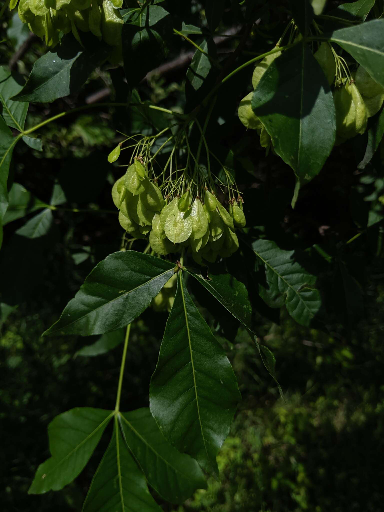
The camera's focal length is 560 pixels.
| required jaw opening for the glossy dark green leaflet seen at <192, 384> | 42mm. |
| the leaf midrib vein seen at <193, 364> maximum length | 94mm. |
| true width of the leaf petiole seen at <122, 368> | 2mm. |
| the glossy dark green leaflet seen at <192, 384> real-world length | 97mm. |
